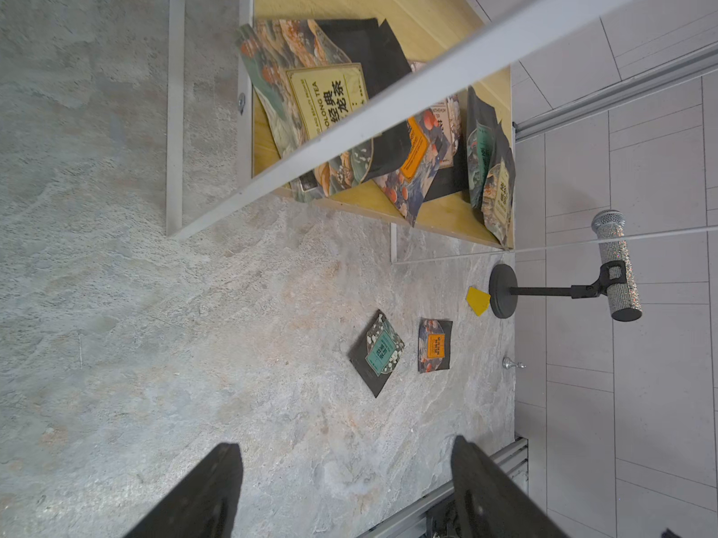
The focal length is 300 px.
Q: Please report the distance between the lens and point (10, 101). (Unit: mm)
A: 192
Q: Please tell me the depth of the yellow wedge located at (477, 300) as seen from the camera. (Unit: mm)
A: 581
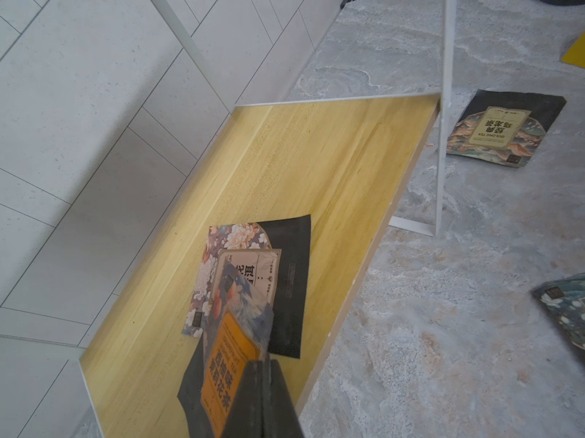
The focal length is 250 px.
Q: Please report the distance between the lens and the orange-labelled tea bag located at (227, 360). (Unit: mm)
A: 114
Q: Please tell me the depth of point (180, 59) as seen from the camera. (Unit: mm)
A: 383
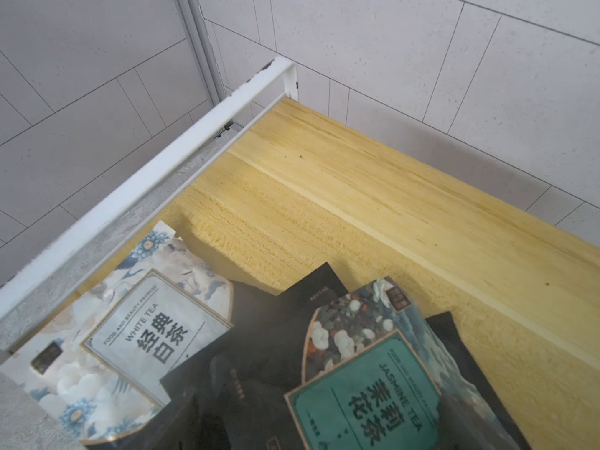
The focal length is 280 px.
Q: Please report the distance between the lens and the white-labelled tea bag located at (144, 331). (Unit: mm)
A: 118
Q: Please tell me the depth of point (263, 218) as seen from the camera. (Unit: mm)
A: 152
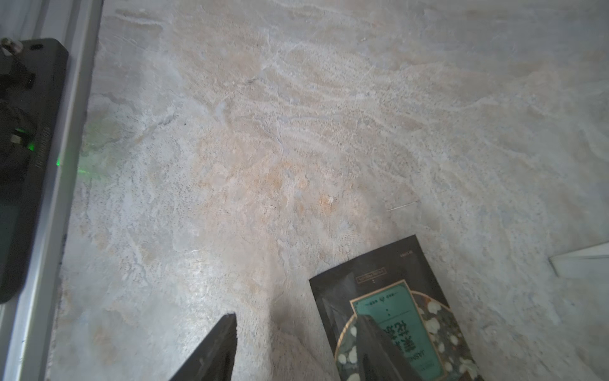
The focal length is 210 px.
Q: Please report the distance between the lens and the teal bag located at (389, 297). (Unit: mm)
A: 131
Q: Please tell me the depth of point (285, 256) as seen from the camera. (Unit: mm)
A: 147
